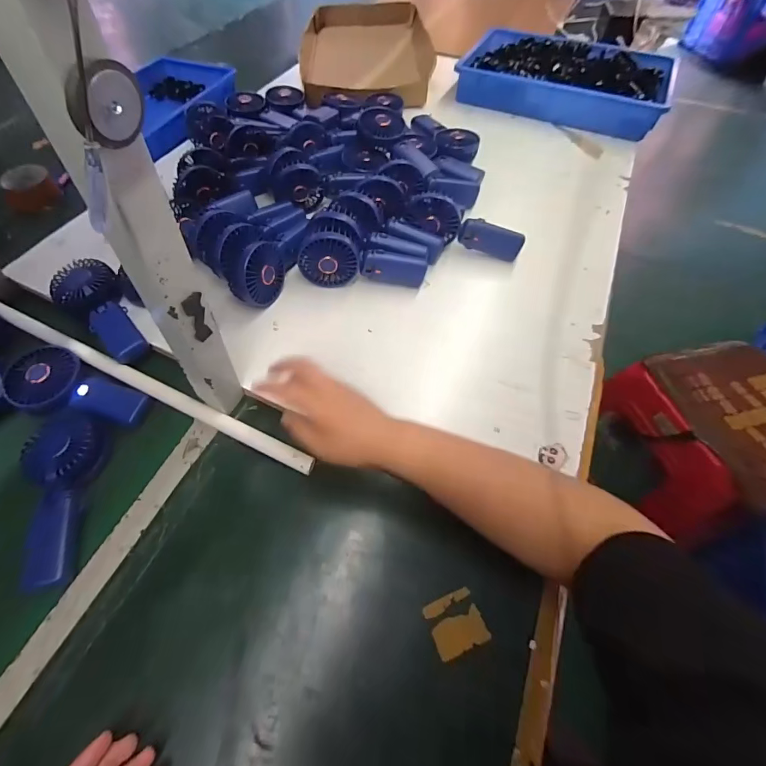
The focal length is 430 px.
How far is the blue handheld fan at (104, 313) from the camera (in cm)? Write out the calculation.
Edges: (59, 269), (148, 354)
Real size ~ 17.3 cm
Apparent size = sqrt((148 - 59)**2 + (354 - 269)**2) = 123 px
Distance from the camera = focal length * real size / apparent size = 430 * 17.3 / 123 = 60.5 cm
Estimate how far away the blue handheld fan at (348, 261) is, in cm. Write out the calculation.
Edges: (299, 250), (420, 286)
Real size ~ 18.5 cm
Apparent size = sqrt((420 - 299)**2 + (286 - 250)**2) = 126 px
Distance from the camera = focal length * real size / apparent size = 430 * 18.5 / 126 = 63.1 cm
